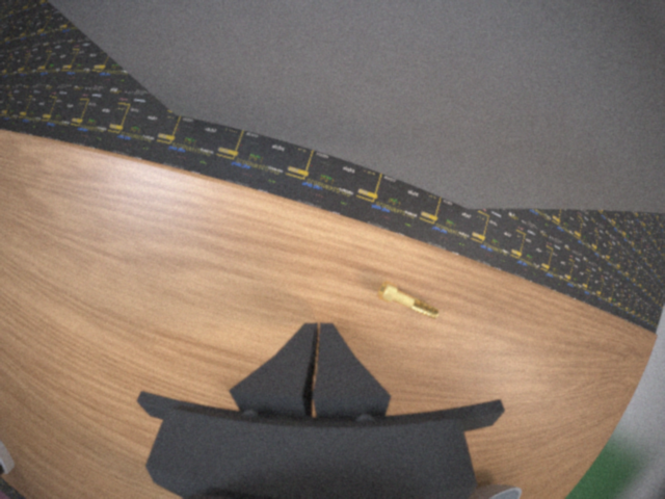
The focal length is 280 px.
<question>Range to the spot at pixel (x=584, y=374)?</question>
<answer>18.0 centimetres.</answer>
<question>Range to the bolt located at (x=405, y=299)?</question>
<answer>12.7 centimetres.</answer>
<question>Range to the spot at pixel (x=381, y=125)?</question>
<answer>53.9 centimetres.</answer>
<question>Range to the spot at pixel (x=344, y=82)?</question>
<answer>40.4 centimetres.</answer>
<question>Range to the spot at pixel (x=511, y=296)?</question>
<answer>14.7 centimetres.</answer>
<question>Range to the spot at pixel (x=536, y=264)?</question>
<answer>111.3 centimetres.</answer>
